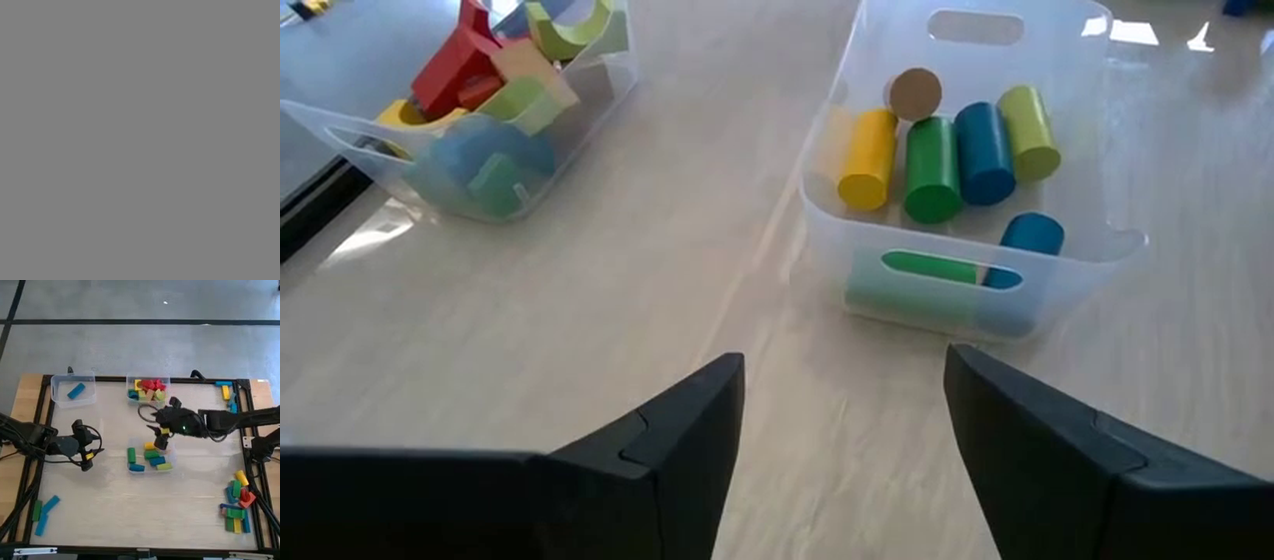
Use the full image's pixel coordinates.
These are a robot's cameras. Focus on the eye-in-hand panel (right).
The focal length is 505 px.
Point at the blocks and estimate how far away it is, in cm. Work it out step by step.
Position in the image: (940, 156)
Opposite edges: (906, 169), (955, 169)
Size in the image = 955 - 906 = 49 px
Real size: about 2.7 cm
Distance = focal length * real size / size in the image = 505 * 2.7 / 49 = 27.8 cm
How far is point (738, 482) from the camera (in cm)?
22.4
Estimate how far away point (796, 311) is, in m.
0.27
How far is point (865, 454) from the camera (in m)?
0.23
